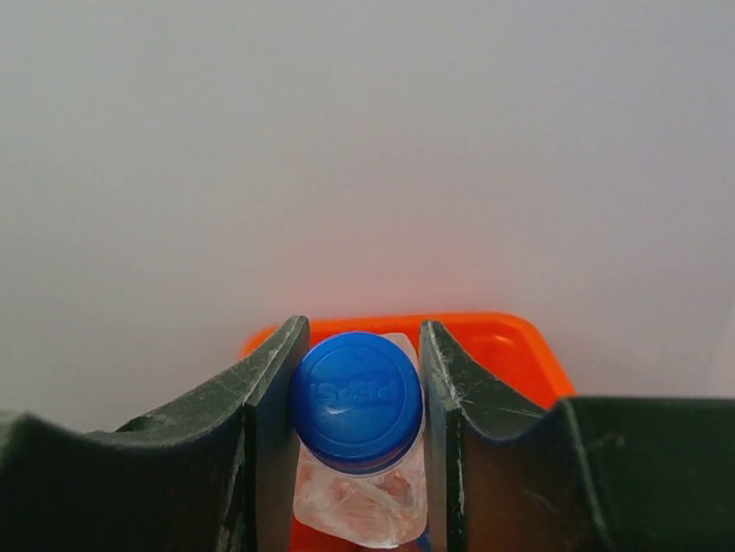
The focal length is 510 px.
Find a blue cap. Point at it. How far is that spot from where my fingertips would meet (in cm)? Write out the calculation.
Where the fingertips would meet: at (367, 331), depth: about 14.9 cm
Blue cap: at (355, 381), depth: about 11.2 cm
Ahead = object depth - fingertip depth = 11.2 - 14.9 = -3.7 cm
Right of the fingertips: about -0.1 cm
Down from the fingertips: about 0.6 cm
Distance = sqrt(ahead^2 + right^2 + down^2) = sqrt((-3.7)^2 + (-0.1)^2 + 0.6^2) = 3.7 cm
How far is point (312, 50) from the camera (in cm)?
44.4
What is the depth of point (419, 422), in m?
0.114
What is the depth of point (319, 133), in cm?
47.4
